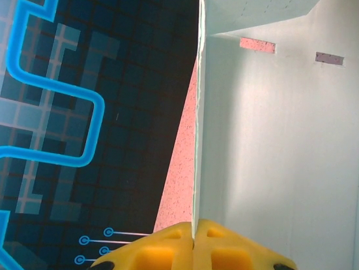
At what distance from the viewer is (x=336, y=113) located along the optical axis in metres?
0.13

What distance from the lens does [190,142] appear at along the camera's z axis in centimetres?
43.3

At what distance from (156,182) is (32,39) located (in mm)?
312

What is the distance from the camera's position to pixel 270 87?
12.5 centimetres

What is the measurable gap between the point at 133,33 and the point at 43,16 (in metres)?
0.14

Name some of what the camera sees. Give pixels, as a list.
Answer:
- upright box wall (202, 116)

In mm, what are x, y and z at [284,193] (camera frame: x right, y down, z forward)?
(53, 29, 124)

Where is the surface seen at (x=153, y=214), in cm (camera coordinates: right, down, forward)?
(-5.1, 15.5, 49.7)

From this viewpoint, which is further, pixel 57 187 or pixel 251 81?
pixel 57 187

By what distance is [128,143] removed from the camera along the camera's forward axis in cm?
46.7

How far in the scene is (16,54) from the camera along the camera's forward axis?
39.4 cm

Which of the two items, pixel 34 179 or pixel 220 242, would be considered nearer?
pixel 220 242

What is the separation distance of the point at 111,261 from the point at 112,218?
0.44 meters

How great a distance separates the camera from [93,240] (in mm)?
461

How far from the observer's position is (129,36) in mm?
448

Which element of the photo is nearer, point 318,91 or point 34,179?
point 318,91

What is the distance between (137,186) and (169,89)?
191 millimetres

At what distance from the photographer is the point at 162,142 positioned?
0.49 meters
